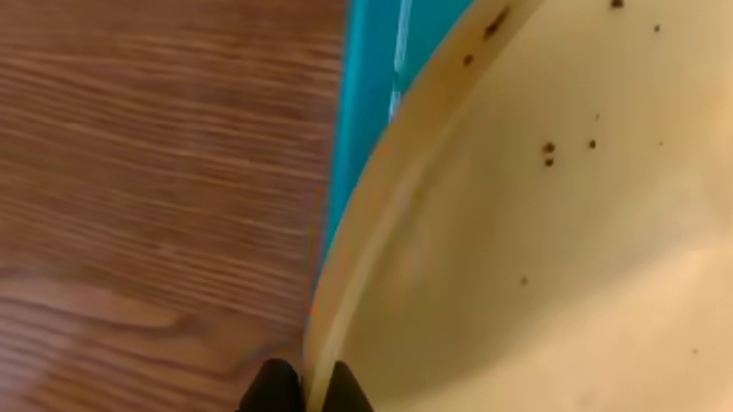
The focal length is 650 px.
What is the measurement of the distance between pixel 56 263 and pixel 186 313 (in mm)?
68

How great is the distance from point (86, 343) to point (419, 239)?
8.87 inches

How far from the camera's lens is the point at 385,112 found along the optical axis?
0.22 m

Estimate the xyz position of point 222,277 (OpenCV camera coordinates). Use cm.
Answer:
(-5.6, 2.7, 24.6)

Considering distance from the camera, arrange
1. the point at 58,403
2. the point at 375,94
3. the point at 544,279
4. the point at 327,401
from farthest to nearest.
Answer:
the point at 58,403 > the point at 375,94 > the point at 544,279 > the point at 327,401

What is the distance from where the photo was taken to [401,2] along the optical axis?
20.9 centimetres

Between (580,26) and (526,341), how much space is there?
5.2 centimetres

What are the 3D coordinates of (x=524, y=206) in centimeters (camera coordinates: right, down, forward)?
(2.3, 0.0, 9.7)

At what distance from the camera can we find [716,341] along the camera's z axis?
0.406 ft

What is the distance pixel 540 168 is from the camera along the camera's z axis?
94 millimetres

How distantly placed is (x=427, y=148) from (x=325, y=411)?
0.04 m

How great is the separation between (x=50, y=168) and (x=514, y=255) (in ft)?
0.75

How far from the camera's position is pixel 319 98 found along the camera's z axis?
0.740ft

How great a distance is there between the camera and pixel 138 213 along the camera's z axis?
25.4cm

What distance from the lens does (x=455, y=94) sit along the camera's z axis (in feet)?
0.28

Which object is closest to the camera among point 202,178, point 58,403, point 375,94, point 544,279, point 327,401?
point 327,401

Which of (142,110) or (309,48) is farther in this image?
(142,110)

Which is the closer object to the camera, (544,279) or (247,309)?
(544,279)

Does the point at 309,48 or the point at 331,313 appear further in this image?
the point at 309,48

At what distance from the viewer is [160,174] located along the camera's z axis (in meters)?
0.25

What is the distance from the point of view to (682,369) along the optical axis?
0.414ft

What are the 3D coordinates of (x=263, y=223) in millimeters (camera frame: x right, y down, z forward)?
(-38, 6, 238)

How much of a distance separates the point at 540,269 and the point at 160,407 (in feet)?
0.68
